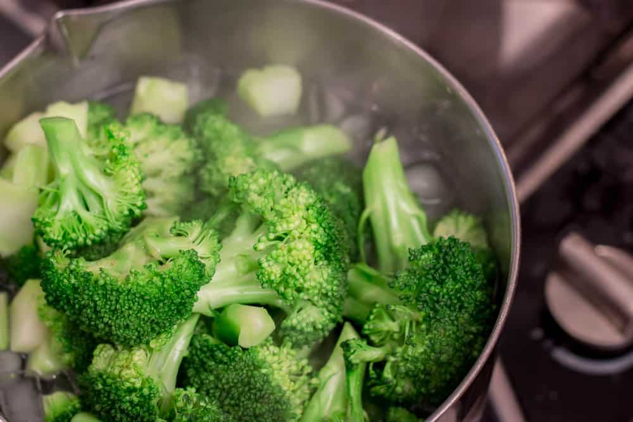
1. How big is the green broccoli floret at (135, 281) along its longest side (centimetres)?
5.3cm
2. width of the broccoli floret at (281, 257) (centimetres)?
5.8cm
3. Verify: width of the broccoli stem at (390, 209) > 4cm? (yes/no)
No
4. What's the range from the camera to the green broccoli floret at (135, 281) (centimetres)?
30.1cm
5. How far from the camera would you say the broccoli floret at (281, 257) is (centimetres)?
30.8cm
